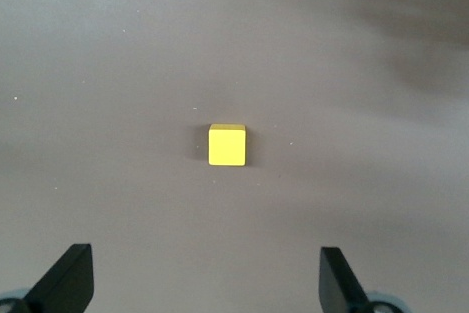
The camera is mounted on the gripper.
### The block, left or right of the fingertips, and how much?
right by 0.003 m

### Advance the TCP 0.5 m along its approach direction: would it remain short of the block? (yes/no)
no

